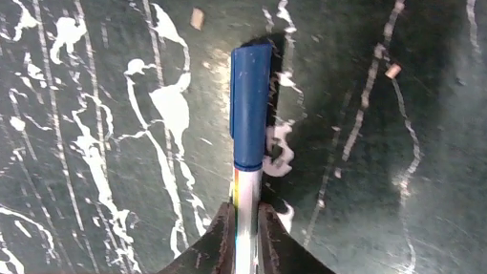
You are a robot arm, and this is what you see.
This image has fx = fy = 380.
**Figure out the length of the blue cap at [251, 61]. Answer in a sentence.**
I'd put the blue cap at [251, 61] at 4.2 cm.

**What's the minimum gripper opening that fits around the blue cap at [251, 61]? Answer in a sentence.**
It measures about 1.2 cm.

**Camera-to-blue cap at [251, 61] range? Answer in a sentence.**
The camera is 11.4 cm from the blue cap at [251, 61].

